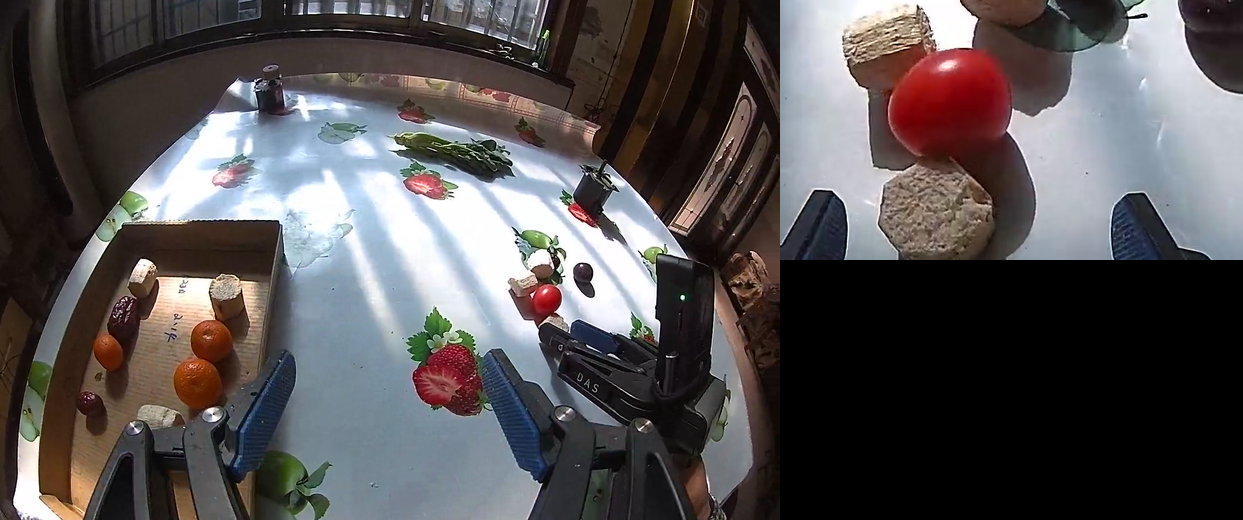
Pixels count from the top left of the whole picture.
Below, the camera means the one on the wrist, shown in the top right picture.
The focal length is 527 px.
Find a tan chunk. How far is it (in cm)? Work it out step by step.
Location: (935, 223)
Edges: (898, 172), (973, 259)
Apparent span = √((973 - 898)² + (259 - 172)²) = 115 px
True span ≈ 2.8 cm
Depth = focal length × true span / apparent span = 527 × 2.8 / 115 = 12.8 cm
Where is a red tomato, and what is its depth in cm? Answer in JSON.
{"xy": [950, 102], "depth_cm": 12.8}
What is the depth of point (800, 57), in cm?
17.5
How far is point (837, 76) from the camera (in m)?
0.168
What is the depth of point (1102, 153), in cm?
13.9
